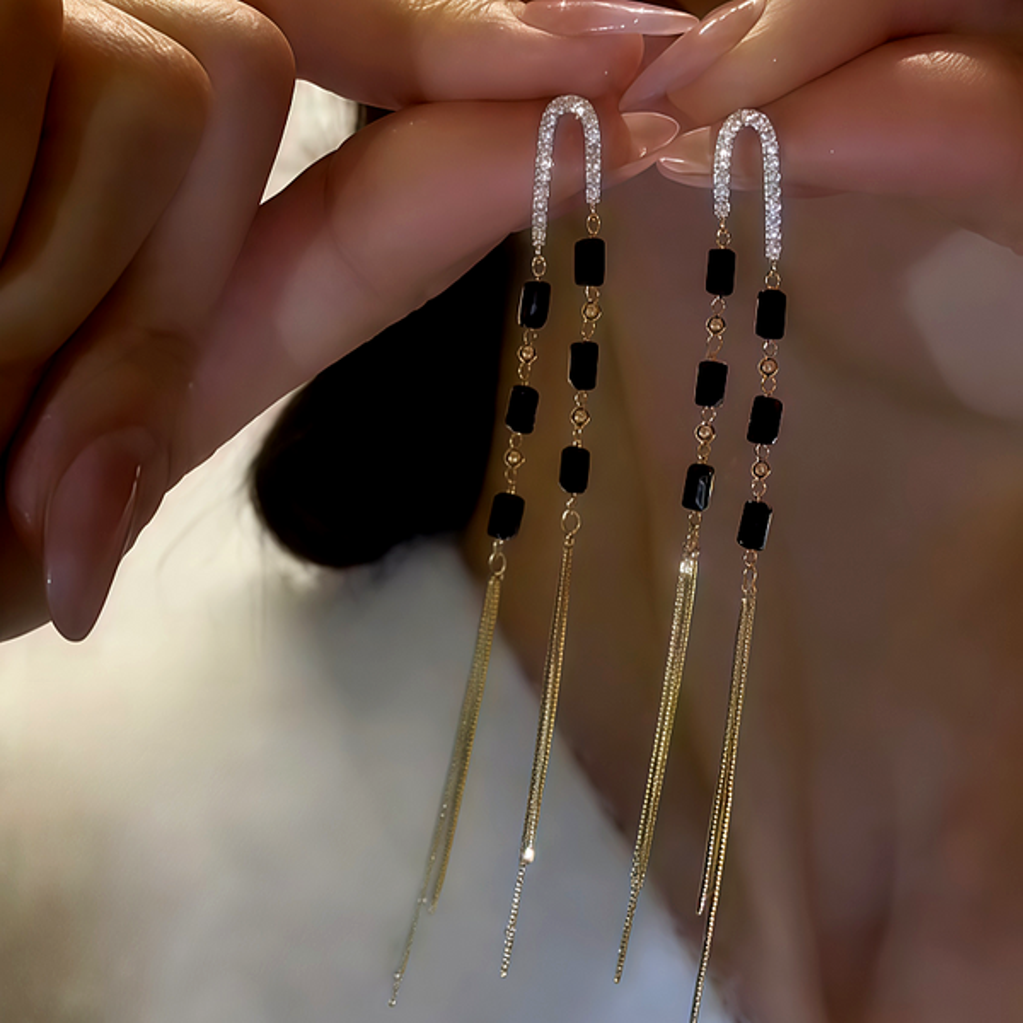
Based on the photo, the length of the earring at 512,498 is estimated at 103 mm.
A gripper closing on the earring at 512,498 needs an opening of about 8 mm.
